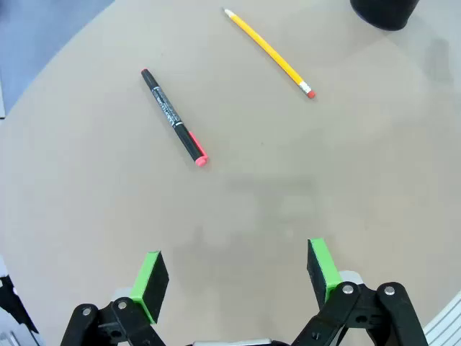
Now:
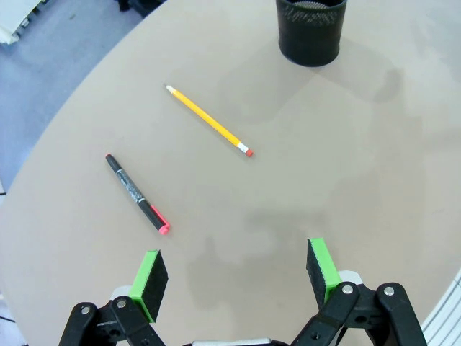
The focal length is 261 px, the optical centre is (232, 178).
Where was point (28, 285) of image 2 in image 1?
[21, 211]
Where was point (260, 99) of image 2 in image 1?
[327, 44]
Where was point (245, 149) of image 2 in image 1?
[307, 89]
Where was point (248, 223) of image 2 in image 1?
[300, 168]
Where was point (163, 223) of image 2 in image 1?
[201, 154]
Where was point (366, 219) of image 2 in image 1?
[414, 189]
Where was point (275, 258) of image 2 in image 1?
[322, 211]
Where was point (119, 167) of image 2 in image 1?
[157, 84]
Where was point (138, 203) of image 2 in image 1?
[174, 127]
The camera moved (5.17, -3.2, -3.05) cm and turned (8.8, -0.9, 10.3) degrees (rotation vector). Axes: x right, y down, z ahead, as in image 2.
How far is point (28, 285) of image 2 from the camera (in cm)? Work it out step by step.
In image 1: (21, 211)
Lens distortion: too large to triangulate
Depth ≈ 31.7 cm
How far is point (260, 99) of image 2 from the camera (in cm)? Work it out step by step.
In image 1: (327, 44)
Lens distortion: too large to triangulate
Depth ≈ 30.3 cm
